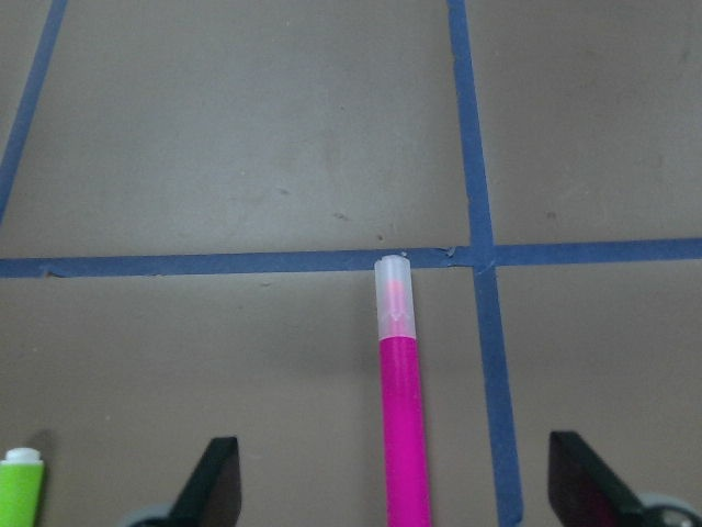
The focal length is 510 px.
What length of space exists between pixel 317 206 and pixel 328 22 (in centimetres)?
11.9

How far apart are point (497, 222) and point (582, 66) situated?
104 millimetres

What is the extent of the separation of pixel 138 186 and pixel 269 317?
10.0 cm

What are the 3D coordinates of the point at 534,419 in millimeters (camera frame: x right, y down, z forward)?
(72, 62, 201)

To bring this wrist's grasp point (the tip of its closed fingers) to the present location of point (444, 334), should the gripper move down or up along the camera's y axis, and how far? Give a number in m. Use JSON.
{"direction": "up", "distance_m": 0.028}

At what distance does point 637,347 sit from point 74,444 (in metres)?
0.236

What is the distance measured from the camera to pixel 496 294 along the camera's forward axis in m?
0.222

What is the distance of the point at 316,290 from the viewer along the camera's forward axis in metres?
0.229

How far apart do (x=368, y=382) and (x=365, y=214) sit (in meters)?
0.078

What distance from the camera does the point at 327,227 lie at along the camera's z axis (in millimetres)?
240

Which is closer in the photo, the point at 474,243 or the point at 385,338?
the point at 385,338

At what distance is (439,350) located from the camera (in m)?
0.215

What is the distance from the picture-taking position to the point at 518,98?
0.260 meters

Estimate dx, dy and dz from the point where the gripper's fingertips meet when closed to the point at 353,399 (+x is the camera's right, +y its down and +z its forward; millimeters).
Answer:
(-12, -2, 50)

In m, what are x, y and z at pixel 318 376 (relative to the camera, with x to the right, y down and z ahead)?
(-0.015, 0.047, 0.215)

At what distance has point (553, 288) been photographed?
221mm

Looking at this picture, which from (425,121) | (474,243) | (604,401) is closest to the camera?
(604,401)

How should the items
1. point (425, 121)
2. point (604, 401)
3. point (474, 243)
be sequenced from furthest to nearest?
point (425, 121)
point (474, 243)
point (604, 401)

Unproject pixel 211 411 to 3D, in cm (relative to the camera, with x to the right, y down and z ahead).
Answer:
(-5.9, 6.1, 21.2)

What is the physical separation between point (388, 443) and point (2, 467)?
15.0 centimetres

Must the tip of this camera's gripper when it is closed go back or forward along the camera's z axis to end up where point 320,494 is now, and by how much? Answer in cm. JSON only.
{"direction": "forward", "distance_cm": 3.7}

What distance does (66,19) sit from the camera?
30.8cm

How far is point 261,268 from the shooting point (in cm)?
23.5

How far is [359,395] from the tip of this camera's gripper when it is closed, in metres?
0.051

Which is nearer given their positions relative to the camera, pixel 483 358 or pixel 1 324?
pixel 483 358

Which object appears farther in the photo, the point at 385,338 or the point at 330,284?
the point at 330,284

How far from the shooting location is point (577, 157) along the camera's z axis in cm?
24.5
